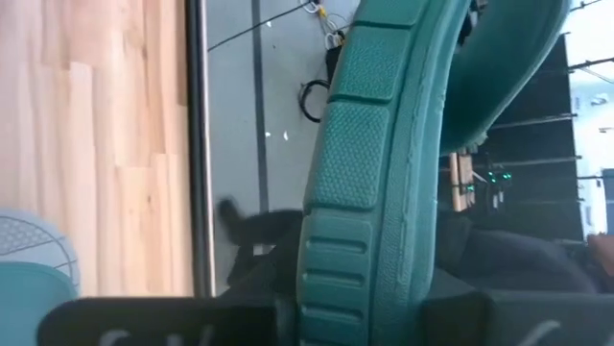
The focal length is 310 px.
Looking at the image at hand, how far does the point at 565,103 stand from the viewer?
2855 mm

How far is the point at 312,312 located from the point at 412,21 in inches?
2.68

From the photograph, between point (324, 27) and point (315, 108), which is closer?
point (315, 108)

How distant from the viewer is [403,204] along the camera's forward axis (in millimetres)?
62

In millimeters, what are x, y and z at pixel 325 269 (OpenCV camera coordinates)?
(4, 19, 62)

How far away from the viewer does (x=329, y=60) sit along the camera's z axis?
2.509 metres

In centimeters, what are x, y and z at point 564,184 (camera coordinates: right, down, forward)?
(253.7, 8.4, 299.0)

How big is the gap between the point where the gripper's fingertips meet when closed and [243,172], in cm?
164.4

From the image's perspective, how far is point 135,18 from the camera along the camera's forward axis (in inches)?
17.05

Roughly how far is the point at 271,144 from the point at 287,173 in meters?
0.227

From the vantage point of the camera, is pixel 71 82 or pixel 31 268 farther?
pixel 71 82

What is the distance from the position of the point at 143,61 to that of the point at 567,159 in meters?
3.715

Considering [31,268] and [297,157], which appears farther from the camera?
[297,157]

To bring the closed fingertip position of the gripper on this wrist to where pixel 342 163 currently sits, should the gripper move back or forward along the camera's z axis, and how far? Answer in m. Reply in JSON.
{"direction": "back", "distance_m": 0.044}

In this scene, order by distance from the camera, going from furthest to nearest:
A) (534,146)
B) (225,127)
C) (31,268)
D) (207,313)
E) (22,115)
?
1. (534,146)
2. (225,127)
3. (22,115)
4. (31,268)
5. (207,313)

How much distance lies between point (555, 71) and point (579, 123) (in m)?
0.538

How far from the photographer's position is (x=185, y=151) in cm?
48.3

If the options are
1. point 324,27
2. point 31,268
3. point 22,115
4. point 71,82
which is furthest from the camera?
point 324,27

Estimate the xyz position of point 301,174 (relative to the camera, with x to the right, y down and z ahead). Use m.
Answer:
(-0.021, -0.007, 2.160)

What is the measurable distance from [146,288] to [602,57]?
3828mm

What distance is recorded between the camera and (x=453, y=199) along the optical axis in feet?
7.532

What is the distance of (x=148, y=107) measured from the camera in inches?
17.32

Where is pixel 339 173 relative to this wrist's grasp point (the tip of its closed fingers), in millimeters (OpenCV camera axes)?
(-3, -19, -44)

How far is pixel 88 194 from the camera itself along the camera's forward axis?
1.220 feet

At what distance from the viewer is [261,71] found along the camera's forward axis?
1879 millimetres

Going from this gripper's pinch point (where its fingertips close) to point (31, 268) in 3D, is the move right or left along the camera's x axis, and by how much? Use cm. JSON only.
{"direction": "left", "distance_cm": 18.5}

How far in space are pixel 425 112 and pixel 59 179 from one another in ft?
1.365
